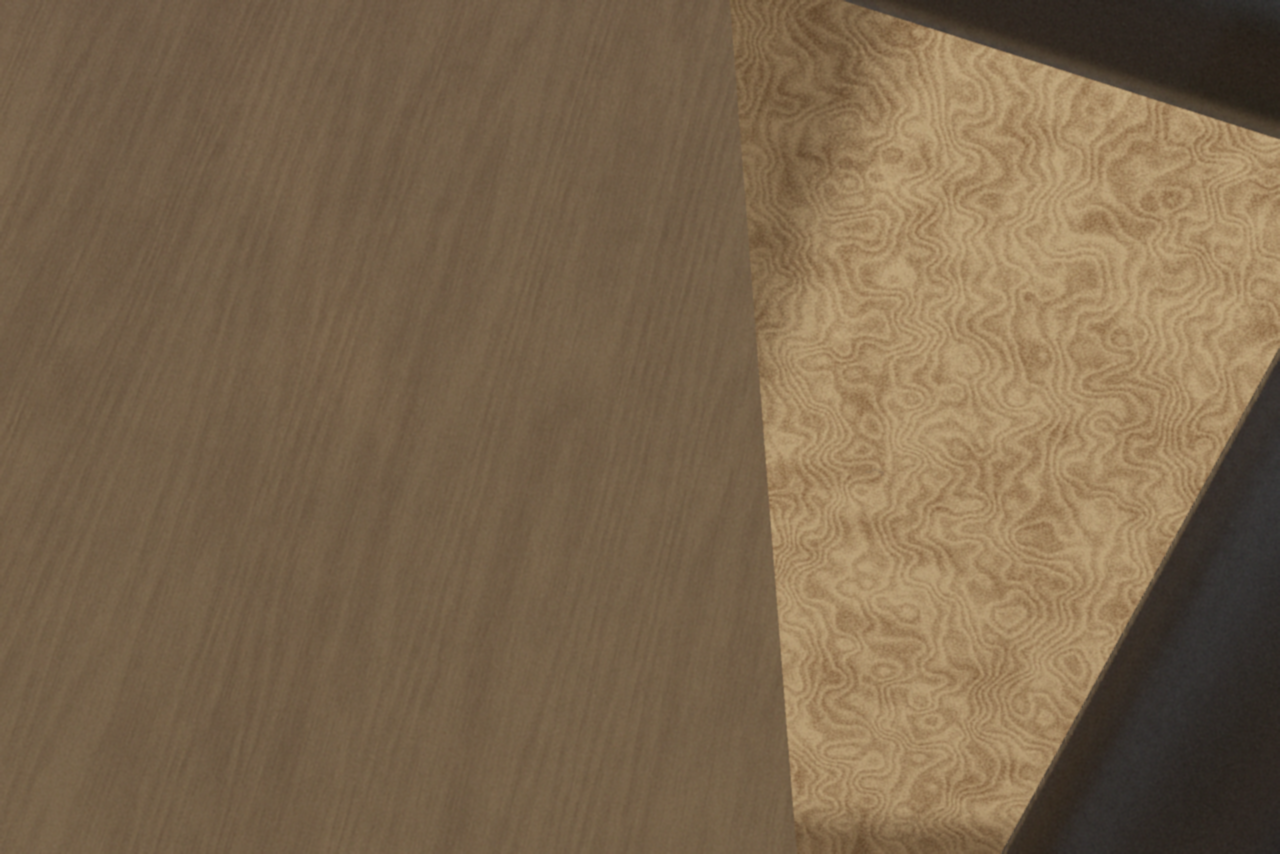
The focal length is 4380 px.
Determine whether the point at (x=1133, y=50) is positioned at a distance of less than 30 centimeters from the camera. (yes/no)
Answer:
No.
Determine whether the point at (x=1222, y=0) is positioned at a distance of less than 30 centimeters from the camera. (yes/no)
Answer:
No.
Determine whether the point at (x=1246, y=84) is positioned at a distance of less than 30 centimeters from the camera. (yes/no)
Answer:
No.
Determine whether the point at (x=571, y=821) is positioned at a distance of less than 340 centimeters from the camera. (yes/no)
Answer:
Yes.
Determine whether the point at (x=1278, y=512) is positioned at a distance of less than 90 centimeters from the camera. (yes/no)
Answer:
Yes.
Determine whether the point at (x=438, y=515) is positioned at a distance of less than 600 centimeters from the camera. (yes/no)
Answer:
Yes.
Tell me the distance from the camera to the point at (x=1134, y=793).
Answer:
Around 55.6 centimeters.
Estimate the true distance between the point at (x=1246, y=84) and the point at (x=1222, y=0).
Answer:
~1.2 centimeters
